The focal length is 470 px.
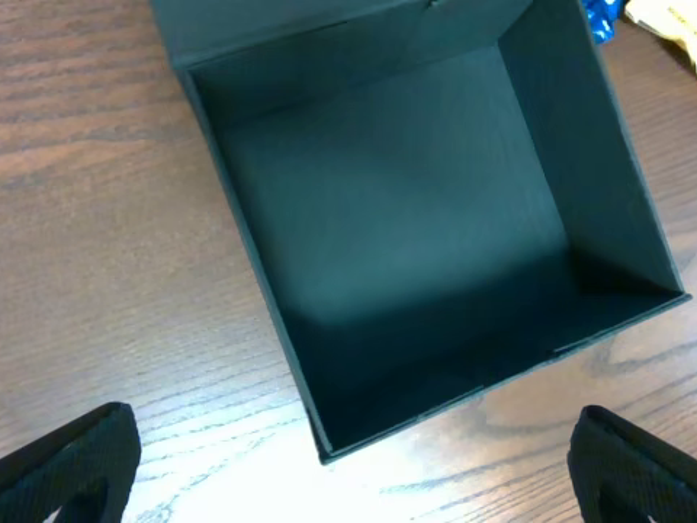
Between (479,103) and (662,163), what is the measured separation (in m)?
0.14

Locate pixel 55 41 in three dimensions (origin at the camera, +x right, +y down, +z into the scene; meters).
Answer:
(-0.163, -0.123, 0.261)

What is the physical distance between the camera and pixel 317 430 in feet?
0.66

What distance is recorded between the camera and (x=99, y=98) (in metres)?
0.26

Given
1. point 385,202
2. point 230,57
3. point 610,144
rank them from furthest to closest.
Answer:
point 385,202
point 610,144
point 230,57

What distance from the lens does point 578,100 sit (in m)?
0.26

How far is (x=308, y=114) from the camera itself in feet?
0.93

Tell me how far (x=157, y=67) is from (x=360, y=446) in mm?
233

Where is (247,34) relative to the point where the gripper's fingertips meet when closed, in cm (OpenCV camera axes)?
(-4.2, -13.0, 10.4)

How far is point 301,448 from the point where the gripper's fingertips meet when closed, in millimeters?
197

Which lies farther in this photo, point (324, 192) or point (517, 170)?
point (517, 170)

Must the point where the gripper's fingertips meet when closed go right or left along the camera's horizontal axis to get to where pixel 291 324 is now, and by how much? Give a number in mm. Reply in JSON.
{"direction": "left", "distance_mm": 33}

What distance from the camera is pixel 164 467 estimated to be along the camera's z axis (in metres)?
0.26

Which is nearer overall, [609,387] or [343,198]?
[343,198]

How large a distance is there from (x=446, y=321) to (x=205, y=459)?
162mm

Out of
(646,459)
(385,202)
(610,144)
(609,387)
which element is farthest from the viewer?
(609,387)

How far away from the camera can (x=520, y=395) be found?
29.9cm

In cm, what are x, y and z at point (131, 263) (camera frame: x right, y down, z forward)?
(-12.2, 0.1, 26.4)

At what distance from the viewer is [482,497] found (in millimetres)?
293

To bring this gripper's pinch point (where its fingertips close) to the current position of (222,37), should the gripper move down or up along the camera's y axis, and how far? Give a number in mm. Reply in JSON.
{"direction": "up", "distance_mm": 128}

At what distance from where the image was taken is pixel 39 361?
25.4 centimetres

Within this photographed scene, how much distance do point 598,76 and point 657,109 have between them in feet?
0.40

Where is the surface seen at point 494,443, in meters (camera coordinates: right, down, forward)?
(0.092, 0.115, 0.295)

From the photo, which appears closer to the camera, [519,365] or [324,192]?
[519,365]

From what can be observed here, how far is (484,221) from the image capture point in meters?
0.30

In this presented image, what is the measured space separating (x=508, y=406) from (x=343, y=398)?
107 millimetres

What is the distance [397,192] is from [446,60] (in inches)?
3.60
